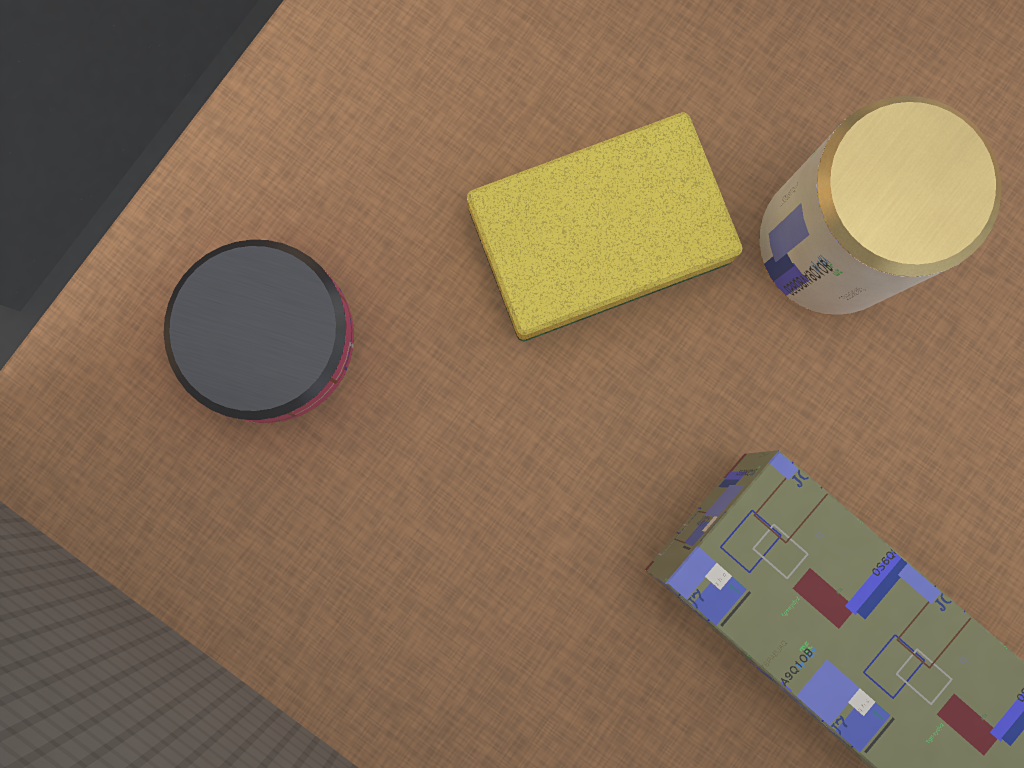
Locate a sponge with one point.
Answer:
[603, 226]

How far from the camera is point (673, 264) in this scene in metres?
0.51

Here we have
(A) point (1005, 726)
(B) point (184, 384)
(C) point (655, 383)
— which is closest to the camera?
(A) point (1005, 726)

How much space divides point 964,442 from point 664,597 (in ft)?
0.55

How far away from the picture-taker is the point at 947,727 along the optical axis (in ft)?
1.48

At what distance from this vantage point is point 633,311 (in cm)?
53.8

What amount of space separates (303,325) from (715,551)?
21.1 cm

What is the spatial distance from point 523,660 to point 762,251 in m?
0.23

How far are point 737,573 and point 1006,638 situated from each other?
0.541ft

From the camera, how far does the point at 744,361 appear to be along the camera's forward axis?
1.759ft

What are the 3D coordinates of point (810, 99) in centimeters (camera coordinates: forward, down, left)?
(54.8, -14.4, -15.1)

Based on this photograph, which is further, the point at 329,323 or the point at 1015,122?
the point at 1015,122

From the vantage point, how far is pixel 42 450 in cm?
53.2

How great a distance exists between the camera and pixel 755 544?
1.503ft

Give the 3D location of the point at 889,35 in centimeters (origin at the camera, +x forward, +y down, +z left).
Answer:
(55.1, -17.7, -19.2)

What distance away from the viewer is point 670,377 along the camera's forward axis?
0.54 m

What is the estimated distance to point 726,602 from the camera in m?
0.46

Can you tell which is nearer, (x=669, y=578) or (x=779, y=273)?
(x=669, y=578)
